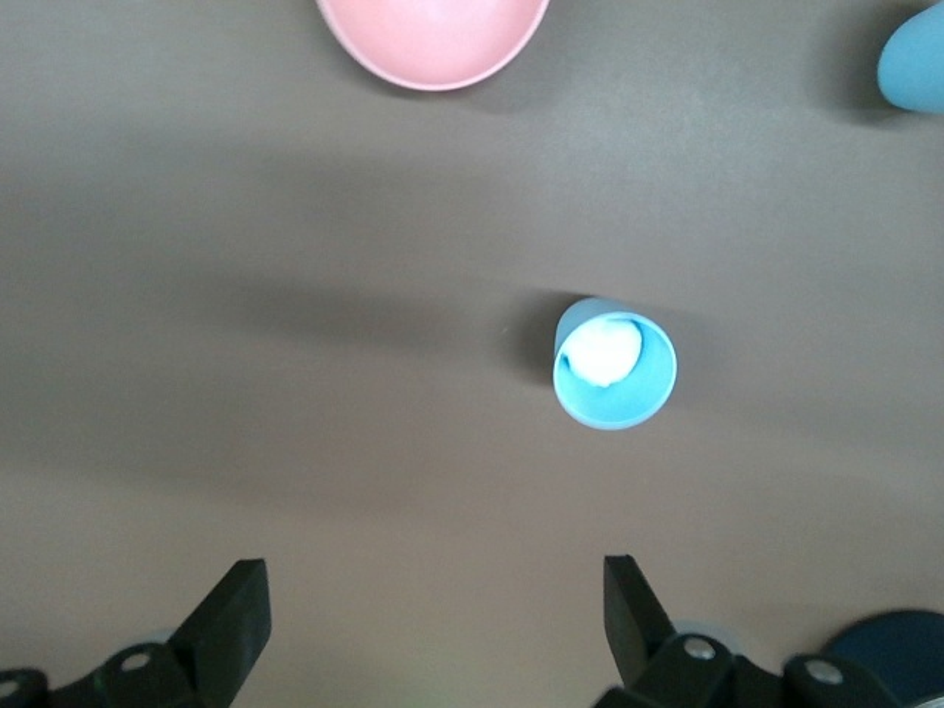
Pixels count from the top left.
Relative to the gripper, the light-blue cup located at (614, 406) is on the right.
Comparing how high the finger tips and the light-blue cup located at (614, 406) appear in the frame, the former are lower.
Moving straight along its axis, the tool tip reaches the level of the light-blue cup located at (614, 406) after 23 cm.
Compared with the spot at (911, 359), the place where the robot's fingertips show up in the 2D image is lower.
